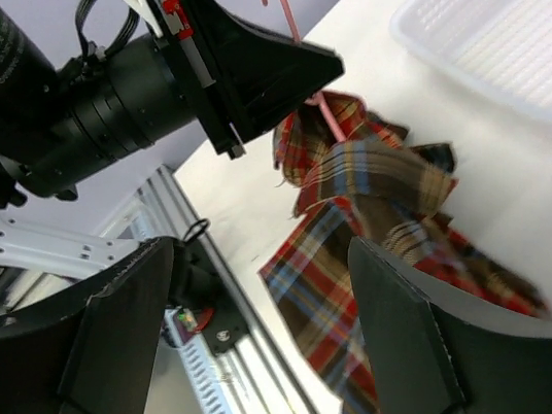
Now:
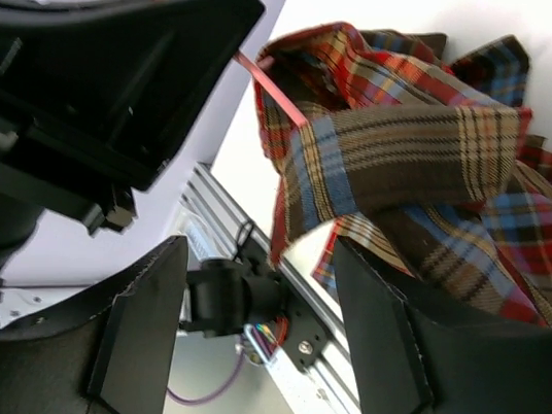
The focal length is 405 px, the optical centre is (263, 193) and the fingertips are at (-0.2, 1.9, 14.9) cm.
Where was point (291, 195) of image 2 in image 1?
[325, 176]
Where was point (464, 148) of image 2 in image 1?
[423, 186]
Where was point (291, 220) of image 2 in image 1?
[323, 189]
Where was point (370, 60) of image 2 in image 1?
[368, 127]
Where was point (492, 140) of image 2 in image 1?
[437, 187]
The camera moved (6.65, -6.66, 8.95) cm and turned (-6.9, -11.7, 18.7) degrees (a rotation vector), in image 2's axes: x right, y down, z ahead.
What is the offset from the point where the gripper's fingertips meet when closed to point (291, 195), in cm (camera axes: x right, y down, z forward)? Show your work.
Match in image 1: (325, 176)
Lens distortion: small
Corrected for the turn = (325, 176) rotated by (6.9, 11.7, -18.7) degrees = (396, 91)
Disparity in x = 396 - 291 = 105 px
Pixels from centre = 396 - 263 = 133 px
Depth = (focal length * move right - pixels from centre * move ahead) / disparity = (405 * 6.65 - 133 * 8.95) / 105 = (2693.25 - 1190.35) / 105 = 1502.9 / 105 = 14.3 cm
Right of the camera = (x - centre x) * depth / focal length = (291 - 263) * 14.3 / 405 = 1.0 cm
Down from the camera = (y - centre y) * depth / focal length = (195 - 193) * 14.3 / 405 = 0.1 cm
From the fingertips = (right, down, depth) - fingertips = (1.0, 0.1, 14.3) - (-0.2, 1.9, 14.9) = (1.2, -1.8, -0.6) cm
Between the fingers? maybe
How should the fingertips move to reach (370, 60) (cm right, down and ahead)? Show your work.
Match in image 1: (368, 127)
Lens distortion: small
Corrected for the turn = (368, 127) rotated by (6.9, 11.7, -18.7) degrees = (427, 21)
Disparity in x = 427 - 370 = 57 px
Pixels from centre = 427 - 263 = 164 px
Depth = (focal length * move right - pixels from centre * move ahead) / disparity = (405 * 6.65 - 164 * 8.95) / 57 = (2693.25 - 1467.8) / 57 = 1225.45 / 57 = 21.5 cm
Right of the camera = (x - centre x) * depth / focal length = (370 - 263) * 21.5 / 405 = 5.7 cm
Down from the camera = (y - centre y) * depth / focal length = (60 - 193) * 21.5 / 405 = -7.1 cm
From the fingertips = (right, down, depth) - fingertips = (5.7, -7.1, 21.5) - (-0.2, 1.9, 14.9) = (5.9, -9.0, 6.6) cm
Between the fingers? no
